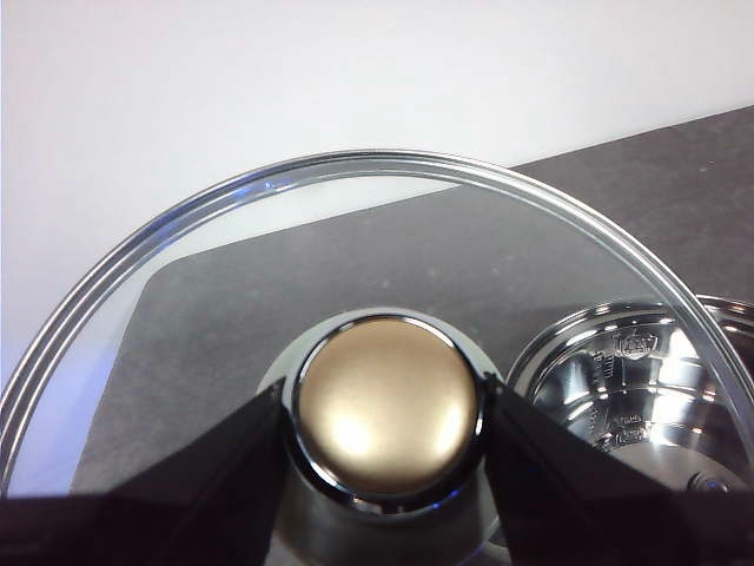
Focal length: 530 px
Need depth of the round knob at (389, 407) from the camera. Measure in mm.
About 105 mm.
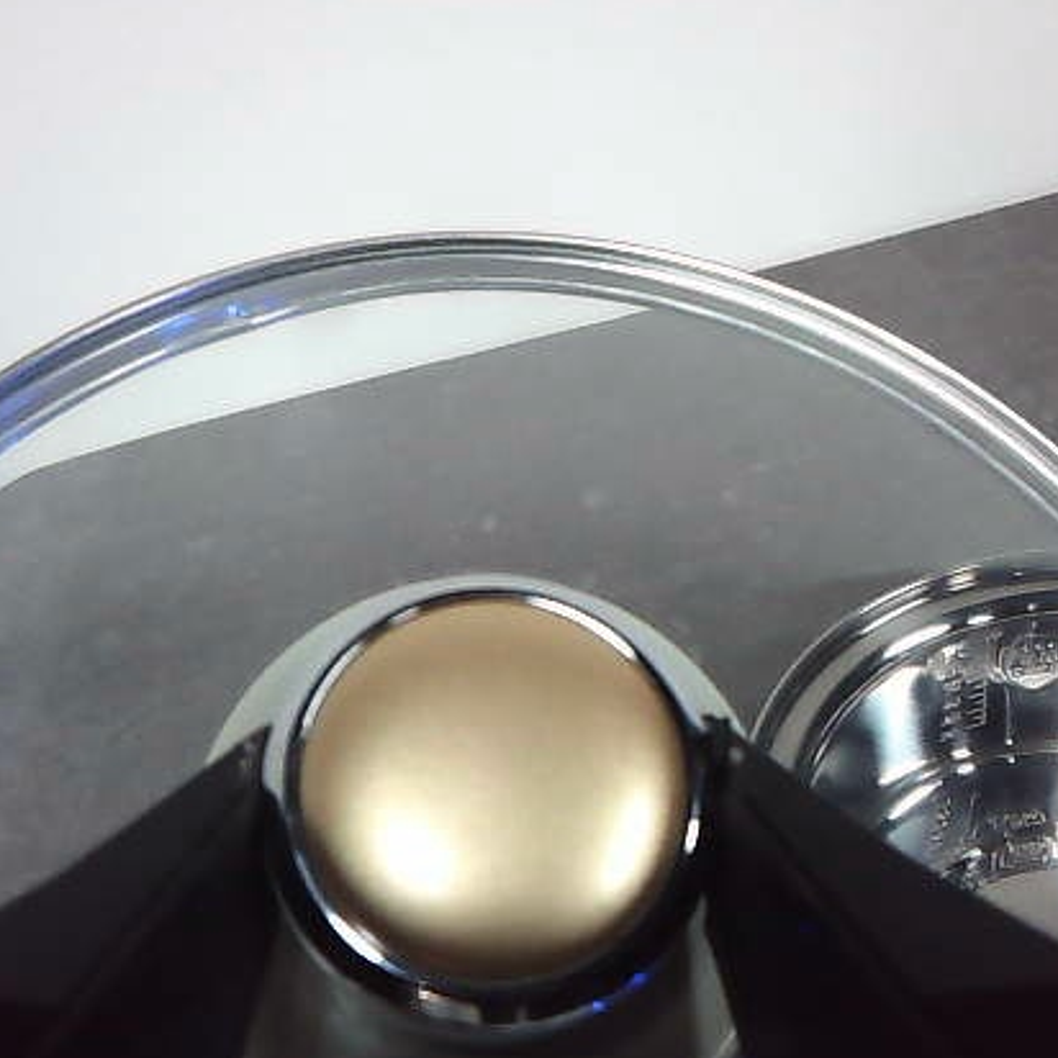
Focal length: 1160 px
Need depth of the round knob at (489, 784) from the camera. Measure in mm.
About 105 mm.
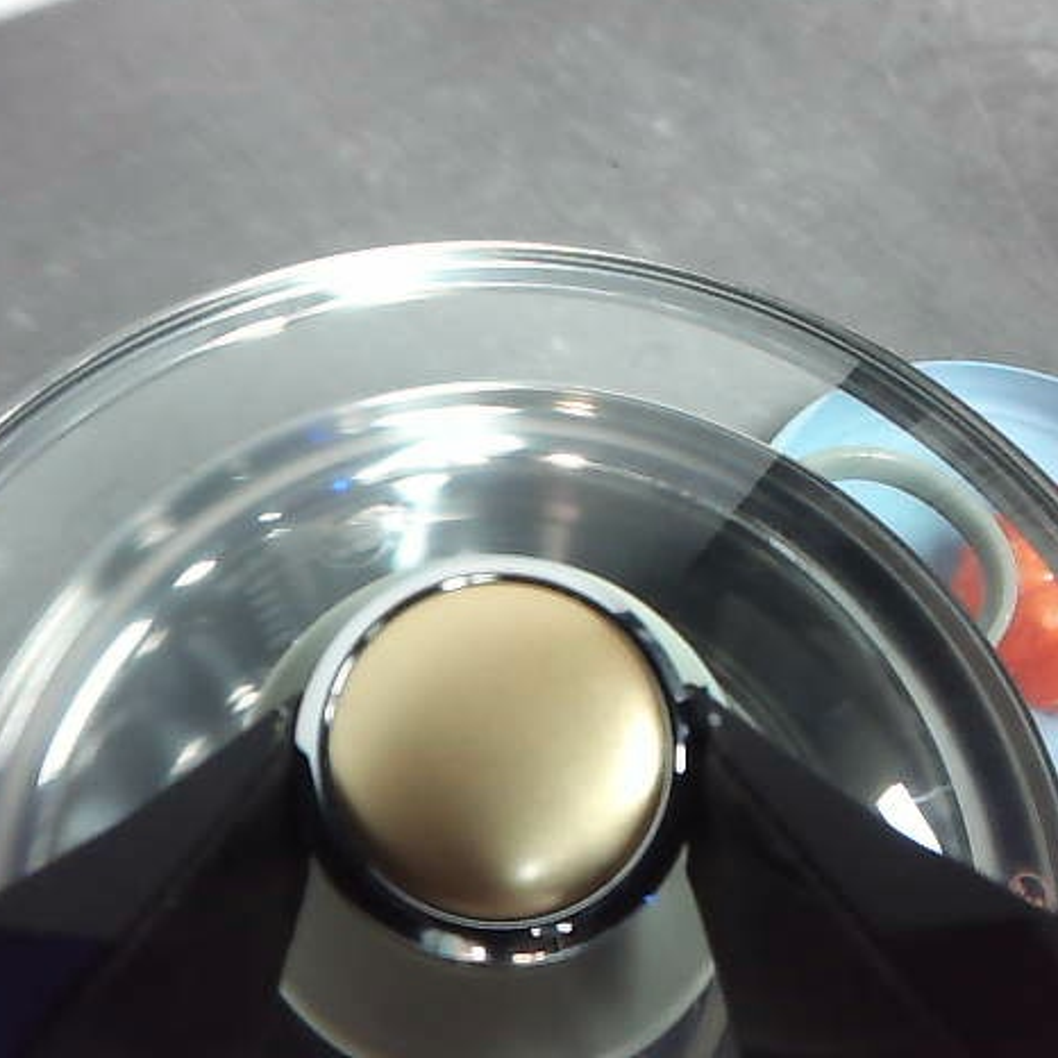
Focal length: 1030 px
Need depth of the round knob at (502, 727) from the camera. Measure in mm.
About 108 mm.
